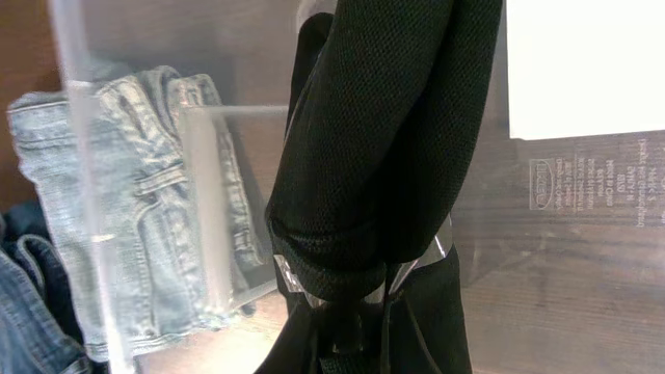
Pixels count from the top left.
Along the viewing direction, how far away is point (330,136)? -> 0.072 meters.
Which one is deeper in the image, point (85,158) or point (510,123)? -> Point (85,158).
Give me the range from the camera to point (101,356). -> 0.294 meters.
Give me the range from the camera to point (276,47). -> 0.227 meters.
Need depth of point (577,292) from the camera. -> 0.171 meters.
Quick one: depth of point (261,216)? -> 0.246 meters.
